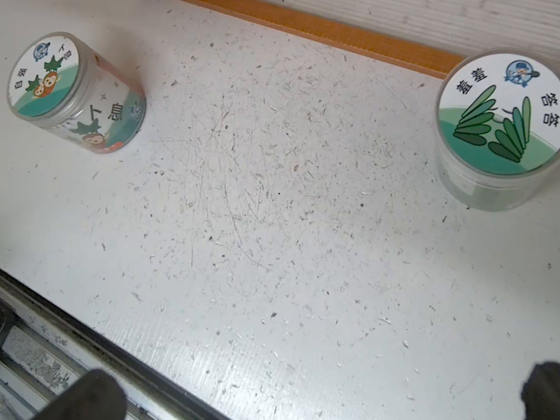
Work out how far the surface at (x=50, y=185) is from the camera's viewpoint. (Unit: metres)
0.47
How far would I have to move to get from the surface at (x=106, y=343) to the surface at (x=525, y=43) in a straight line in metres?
0.45
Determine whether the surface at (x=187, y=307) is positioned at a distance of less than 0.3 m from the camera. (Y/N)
N
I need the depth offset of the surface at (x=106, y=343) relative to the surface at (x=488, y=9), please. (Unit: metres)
0.07
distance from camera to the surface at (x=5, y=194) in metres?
0.49
